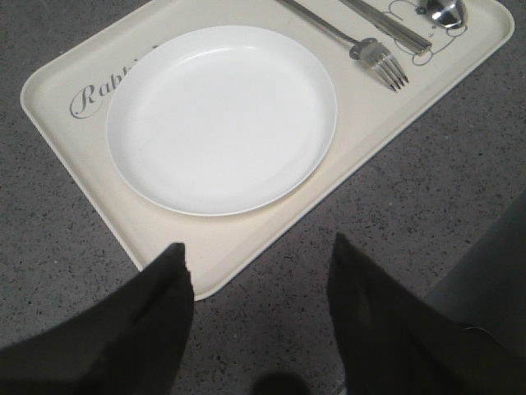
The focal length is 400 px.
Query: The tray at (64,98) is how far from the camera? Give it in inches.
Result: 14.5in.
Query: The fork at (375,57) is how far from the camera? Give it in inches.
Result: 13.4in.
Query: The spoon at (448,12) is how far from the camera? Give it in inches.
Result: 14.5in.
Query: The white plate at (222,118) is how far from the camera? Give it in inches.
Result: 13.3in.
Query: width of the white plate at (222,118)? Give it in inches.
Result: 7.2in.
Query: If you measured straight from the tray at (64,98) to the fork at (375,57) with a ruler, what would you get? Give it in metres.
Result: 0.277m.
